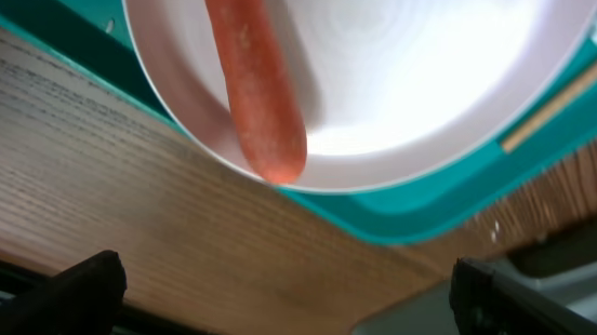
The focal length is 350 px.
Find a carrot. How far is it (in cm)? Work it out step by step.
Position in the image: (264, 111)
Opposite edges: (224, 73), (281, 55)
Span in pixels = √((281 − 224)² + (73 − 55)²) = 60 px
Actual span ≈ 2.4 cm
Distance from the camera = focal length × actual span / span in pixels = 350 × 2.4 / 60 = 14.0 cm
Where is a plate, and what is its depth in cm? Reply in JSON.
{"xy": [430, 37], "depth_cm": 16.2}
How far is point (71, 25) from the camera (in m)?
0.142
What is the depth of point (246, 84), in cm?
13.9
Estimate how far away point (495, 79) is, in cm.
17.4
